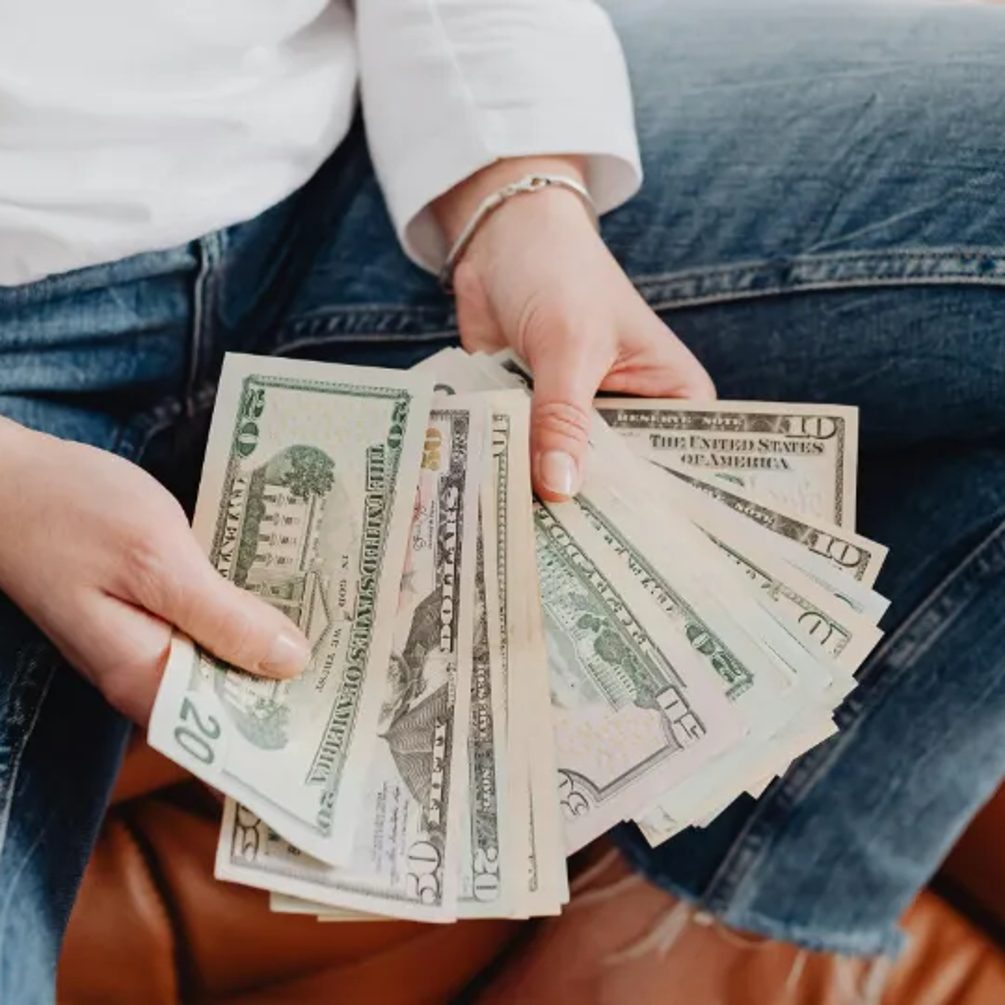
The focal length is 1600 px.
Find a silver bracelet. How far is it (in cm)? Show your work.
Position in the image: (499, 201)
Endpoints: (440, 276), (570, 177)
Size in pixels = sqrt((570 - 440)^2 + (276 - 177)^2) = 163 px
Actual size ≈ 5.6 cm
Depth = focal length * actual size / size in pixels = 1600 * 5.6 / 163 = 55.0 cm
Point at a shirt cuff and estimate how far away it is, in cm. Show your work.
Position in the image: (488, 149)
Endpoints: (388, 200), (635, 133)
Size in pixels = sqrt((635 - 388)^2 + (200 - 133)^2) = 256 px
Actual size ≈ 8.7 cm
Depth = focal length * actual size / size in pixels = 1600 * 8.7 / 256 = 54.4 cm
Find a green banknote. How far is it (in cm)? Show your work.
Position in the image: (319, 572)
Endpoints: (274, 829), (326, 367)
Size in pixels = sqrt((326 - 274)^2 + (829 - 367)^2) = 465 px
Actual size ≈ 14.8 cm
Depth = focal length * actual size / size in pixels = 1600 * 14.8 / 465 = 50.9 cm
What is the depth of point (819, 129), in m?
0.55
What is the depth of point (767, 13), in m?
0.59
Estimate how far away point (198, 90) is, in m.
0.51
